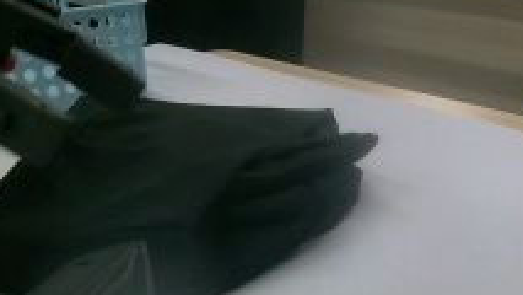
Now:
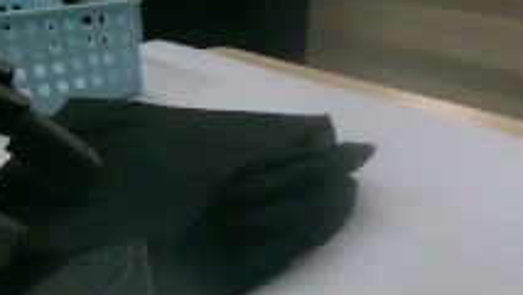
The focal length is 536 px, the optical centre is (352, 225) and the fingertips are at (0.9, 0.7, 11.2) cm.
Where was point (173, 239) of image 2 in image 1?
[189, 221]
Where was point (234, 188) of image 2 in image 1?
[246, 174]
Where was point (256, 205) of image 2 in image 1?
[267, 191]
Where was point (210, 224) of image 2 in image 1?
[224, 208]
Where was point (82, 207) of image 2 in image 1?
[98, 194]
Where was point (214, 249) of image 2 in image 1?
[227, 232]
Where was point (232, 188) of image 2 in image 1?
[244, 174]
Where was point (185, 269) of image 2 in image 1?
[200, 249]
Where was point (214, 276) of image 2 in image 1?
[228, 258]
